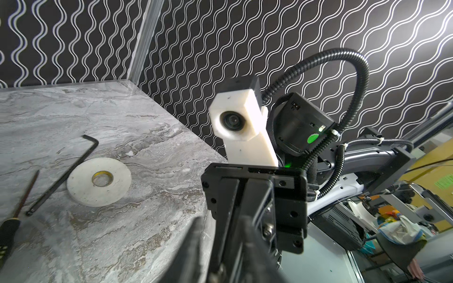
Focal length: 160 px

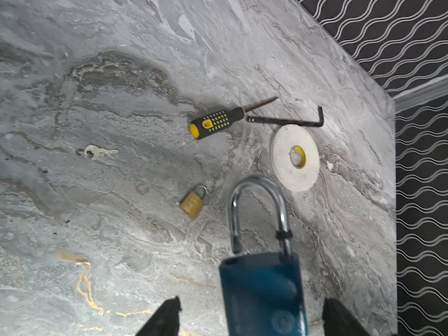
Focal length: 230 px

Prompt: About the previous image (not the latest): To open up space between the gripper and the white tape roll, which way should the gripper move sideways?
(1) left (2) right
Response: 2

